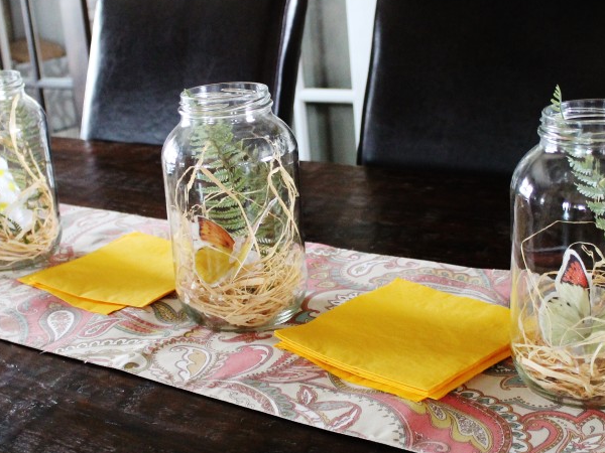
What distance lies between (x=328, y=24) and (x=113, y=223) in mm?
1856

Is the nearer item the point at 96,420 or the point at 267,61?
the point at 96,420

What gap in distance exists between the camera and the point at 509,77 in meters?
1.37

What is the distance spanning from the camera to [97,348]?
0.88 m

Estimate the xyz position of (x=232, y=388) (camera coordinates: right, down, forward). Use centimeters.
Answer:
(-6, 13, 78)

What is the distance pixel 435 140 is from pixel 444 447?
814mm

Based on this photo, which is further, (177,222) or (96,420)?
(177,222)

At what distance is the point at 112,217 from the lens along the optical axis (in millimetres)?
1261

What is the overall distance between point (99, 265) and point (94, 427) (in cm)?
36

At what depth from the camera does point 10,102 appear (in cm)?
109

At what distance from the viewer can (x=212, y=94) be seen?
89 centimetres

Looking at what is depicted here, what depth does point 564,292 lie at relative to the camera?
28.1 inches

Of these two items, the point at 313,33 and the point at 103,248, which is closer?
the point at 103,248

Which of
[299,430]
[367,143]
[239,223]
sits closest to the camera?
[299,430]

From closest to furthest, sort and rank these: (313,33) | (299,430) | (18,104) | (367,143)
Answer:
(299,430) < (18,104) < (367,143) < (313,33)

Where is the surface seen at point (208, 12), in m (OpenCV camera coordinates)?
(-0.16, -0.35, 1.61)

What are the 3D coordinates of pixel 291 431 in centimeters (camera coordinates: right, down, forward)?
(-1, 15, 71)

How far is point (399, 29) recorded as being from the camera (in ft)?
4.76

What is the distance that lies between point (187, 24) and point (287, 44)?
0.66ft

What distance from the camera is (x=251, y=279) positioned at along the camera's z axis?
2.89 ft

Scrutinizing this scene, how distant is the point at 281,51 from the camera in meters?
1.54

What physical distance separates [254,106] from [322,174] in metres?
0.50

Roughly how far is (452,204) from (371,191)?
5.0 inches
